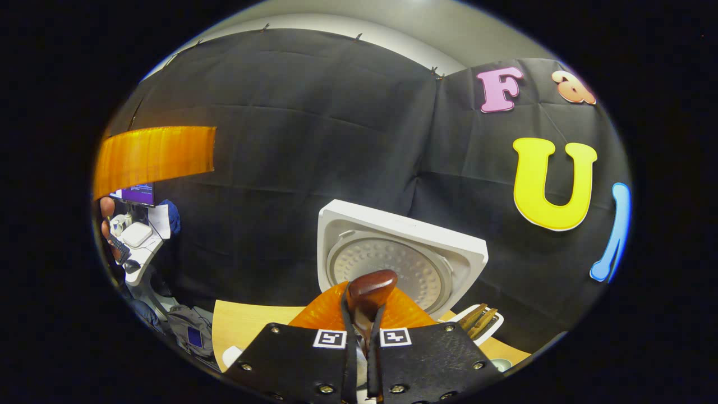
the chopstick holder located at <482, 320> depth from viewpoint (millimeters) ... 224
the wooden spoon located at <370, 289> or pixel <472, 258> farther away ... pixel <472, 258>
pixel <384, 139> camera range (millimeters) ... 886
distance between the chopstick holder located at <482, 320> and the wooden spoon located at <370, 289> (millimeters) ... 345
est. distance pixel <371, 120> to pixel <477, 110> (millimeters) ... 525
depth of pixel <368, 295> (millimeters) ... 91
